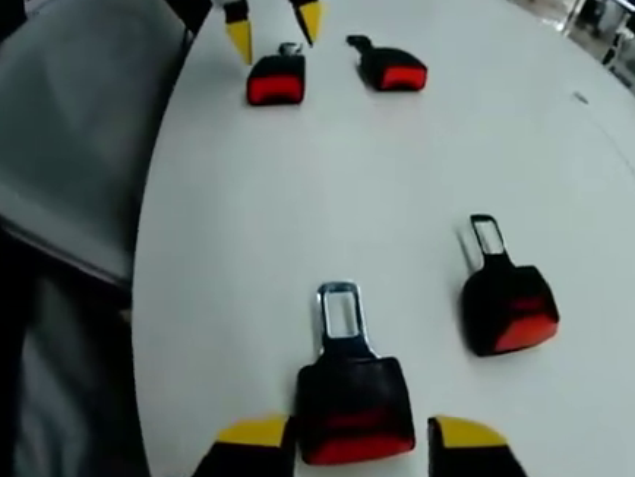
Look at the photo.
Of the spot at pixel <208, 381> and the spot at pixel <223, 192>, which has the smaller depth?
spot at pixel <208, 381>

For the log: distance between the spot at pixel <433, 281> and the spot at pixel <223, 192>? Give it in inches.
5.8

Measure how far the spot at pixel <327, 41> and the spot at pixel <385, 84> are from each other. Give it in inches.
5.8

